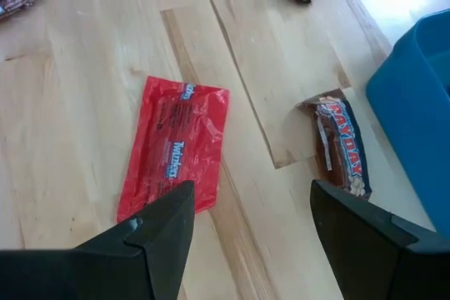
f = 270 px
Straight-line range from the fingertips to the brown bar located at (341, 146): 10.5 cm.
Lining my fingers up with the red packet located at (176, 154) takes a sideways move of 5.2 cm left.
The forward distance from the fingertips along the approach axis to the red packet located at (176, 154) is 7.9 cm.
